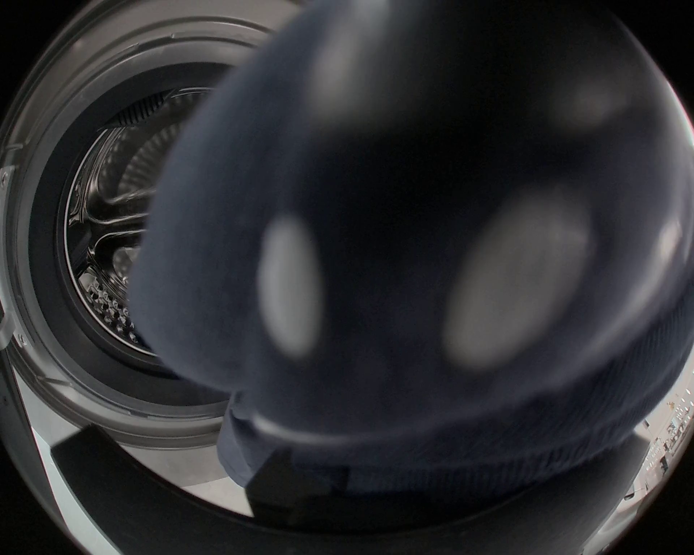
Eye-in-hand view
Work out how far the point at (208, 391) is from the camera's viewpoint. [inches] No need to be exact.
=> 6 inches
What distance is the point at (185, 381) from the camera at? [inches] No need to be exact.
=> 6 inches
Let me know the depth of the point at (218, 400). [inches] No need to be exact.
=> 6 inches
